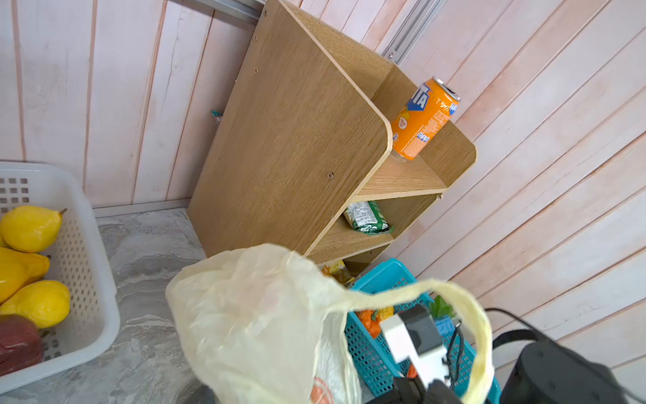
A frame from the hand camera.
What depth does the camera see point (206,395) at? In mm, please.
Roughly 83mm
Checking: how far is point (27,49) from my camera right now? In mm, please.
Roughly 350mm
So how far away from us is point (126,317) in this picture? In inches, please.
Roughly 16.7in
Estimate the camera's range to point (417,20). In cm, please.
Roughly 69.1cm
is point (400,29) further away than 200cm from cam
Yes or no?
No
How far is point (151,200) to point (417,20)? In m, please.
Roughly 0.672m
